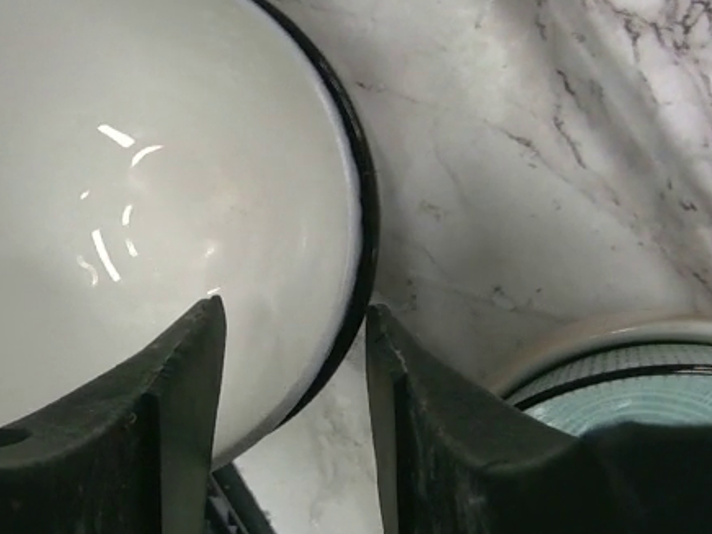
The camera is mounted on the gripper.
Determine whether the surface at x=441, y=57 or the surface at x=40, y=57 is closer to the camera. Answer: The surface at x=40, y=57
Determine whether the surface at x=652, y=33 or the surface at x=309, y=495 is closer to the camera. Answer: The surface at x=652, y=33
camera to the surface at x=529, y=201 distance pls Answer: 7.9 inches
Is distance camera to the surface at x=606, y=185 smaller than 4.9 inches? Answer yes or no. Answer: No
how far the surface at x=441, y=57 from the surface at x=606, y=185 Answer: 2.5 inches
